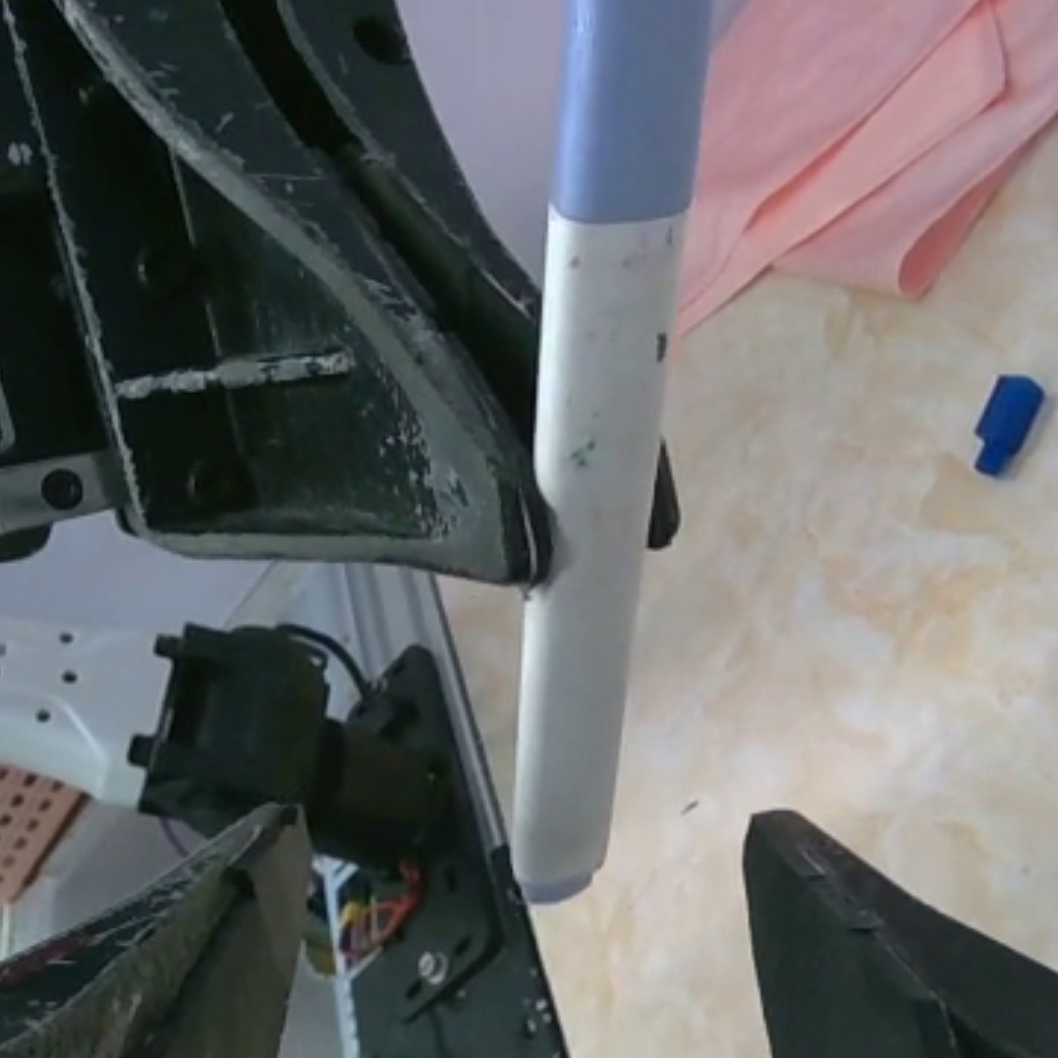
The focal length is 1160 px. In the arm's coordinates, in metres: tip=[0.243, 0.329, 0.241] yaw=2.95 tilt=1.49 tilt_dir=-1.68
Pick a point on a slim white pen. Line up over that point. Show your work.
Slim white pen: pixel (640, 1)
Spot straight below the gripper: (530, 823)
Offset right in the picture ≈ 0.071 m
Offset up in the picture ≈ 0.022 m
Picture right, in the arm's axes = (cos(yaw), sin(yaw)) = (cos(2.95), sin(2.95)) = (-0.982, 0.190)
Picture up, in the arm's axes = (-sin(yaw), cos(yaw)) = (-0.190, -0.982)
Move = offset right · picture right + offset up · picture up = 0.071 · (-0.982, 0.190) + 0.022 · (-0.190, -0.982) = (-0.074, -0.008) m
New position = tip + move = (0.243, 0.329) + (-0.074, -0.008) = (0.169, 0.321) m
Distance to move = √((-0.074)² + (-0.008)²) = 0.074 m
Lined up before the move (within 0.02 m)? 0.074 ≥ 0.02, so no
